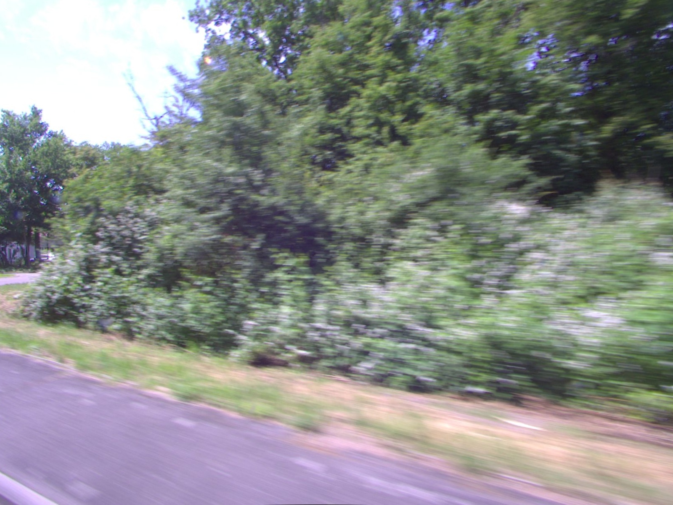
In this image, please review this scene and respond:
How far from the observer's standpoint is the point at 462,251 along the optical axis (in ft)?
24.5

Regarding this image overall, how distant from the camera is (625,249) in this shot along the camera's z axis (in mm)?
7567

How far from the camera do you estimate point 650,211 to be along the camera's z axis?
961 cm

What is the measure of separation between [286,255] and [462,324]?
4286mm

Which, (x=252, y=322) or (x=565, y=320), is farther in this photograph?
(x=252, y=322)

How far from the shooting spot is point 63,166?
4013 cm

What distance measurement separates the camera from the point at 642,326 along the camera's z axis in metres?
5.92

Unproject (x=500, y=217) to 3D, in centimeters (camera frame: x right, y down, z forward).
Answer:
(319, -66, 826)

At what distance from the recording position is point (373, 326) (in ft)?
22.7

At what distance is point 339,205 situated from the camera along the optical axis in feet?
32.9

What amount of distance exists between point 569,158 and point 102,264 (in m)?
13.5

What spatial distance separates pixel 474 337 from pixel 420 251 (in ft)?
8.15

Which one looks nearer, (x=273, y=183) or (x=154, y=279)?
(x=273, y=183)

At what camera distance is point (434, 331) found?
662 centimetres

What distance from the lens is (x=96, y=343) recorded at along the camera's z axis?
6.97m

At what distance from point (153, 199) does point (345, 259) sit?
578 cm

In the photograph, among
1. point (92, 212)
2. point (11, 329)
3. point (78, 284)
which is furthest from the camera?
point (92, 212)

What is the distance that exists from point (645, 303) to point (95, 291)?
38.0 feet

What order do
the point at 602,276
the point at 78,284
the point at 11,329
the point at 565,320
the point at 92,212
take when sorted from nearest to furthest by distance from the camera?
the point at 565,320 < the point at 602,276 < the point at 11,329 < the point at 78,284 < the point at 92,212

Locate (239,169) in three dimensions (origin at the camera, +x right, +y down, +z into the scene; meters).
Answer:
(-2.12, -1.73, 8.91)

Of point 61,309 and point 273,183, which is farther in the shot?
point 61,309

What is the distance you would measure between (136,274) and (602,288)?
33.6ft

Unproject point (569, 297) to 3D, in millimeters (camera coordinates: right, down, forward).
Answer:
(3779, 704, 6917)
